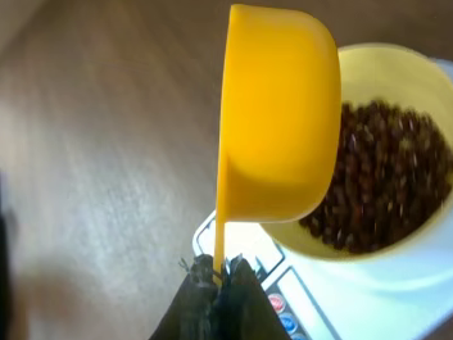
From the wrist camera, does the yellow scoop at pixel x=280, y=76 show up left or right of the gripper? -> Easy: right.
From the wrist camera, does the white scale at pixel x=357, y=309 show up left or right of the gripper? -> Easy: right.
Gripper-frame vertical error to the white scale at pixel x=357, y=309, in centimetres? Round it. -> Shift 12 centimetres down.
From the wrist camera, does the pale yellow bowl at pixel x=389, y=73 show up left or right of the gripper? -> Easy: right.
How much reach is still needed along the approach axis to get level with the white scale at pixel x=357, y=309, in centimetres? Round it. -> About 10 centimetres along the axis.
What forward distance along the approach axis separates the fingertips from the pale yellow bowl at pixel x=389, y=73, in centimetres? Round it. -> Around 15 centimetres to go.
